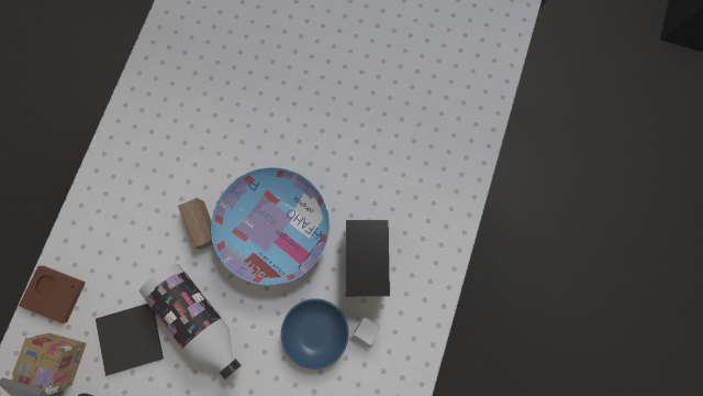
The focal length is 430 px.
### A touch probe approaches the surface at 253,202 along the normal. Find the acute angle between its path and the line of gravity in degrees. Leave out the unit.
34

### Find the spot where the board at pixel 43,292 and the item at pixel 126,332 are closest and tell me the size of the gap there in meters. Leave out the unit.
0.041

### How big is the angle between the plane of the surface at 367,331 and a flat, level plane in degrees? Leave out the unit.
0

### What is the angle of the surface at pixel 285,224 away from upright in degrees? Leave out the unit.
90

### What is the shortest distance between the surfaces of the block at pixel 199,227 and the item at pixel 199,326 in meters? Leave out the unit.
0.032

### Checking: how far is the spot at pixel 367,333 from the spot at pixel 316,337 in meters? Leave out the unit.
0.082

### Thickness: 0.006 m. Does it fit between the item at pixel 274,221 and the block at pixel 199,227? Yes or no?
yes

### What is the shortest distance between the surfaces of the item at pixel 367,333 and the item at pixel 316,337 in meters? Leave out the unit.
0.008

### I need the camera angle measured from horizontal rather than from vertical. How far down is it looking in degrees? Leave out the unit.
80

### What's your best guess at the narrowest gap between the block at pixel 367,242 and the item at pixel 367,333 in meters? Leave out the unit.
0.034

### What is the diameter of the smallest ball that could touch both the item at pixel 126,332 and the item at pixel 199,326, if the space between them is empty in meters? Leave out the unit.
0.018

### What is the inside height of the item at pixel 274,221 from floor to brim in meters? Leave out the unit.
0.048

